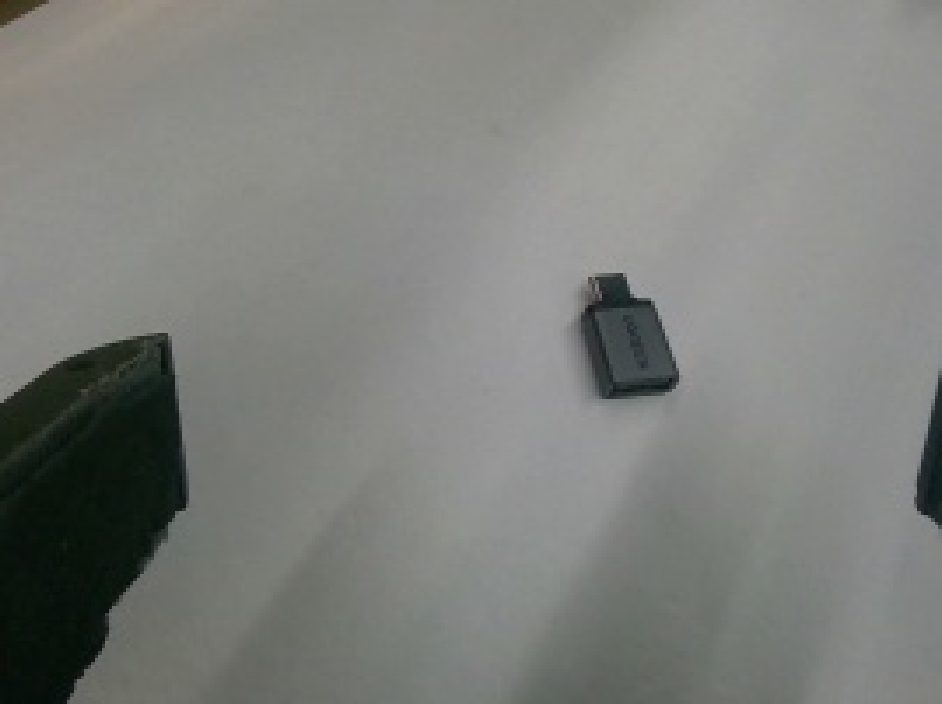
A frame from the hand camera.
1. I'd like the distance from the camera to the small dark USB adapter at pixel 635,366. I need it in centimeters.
14.7 cm
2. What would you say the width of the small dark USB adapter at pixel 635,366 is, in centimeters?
1.4 cm
